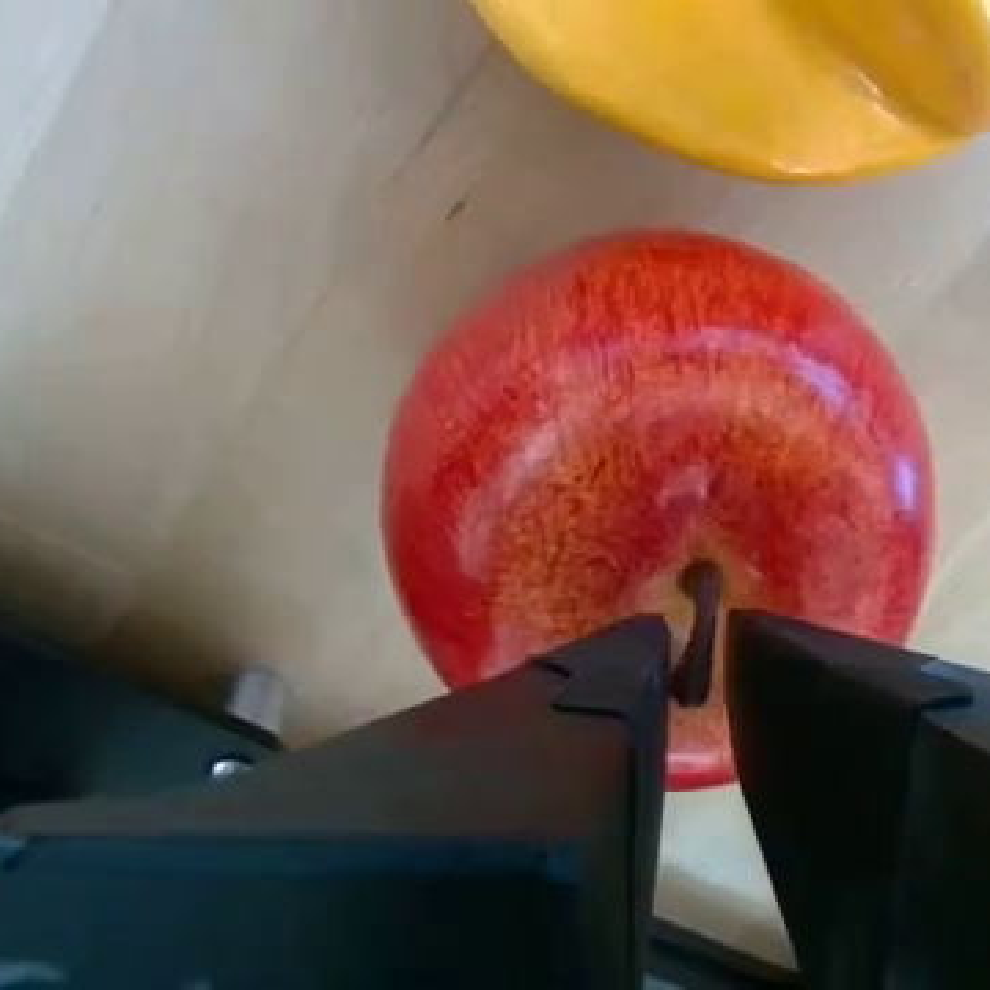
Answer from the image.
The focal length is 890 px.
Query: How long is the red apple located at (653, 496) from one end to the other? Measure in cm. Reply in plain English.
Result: Tip to tip, the red apple located at (653, 496) measures about 7.3 cm.
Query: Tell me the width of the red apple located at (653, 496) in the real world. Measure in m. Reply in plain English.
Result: To grasp the red apple located at (653, 496), the gripper must open about 0.051 m.
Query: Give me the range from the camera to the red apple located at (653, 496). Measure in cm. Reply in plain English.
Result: The z-distance from the camera to the red apple located at (653, 496) is 10.7 cm.
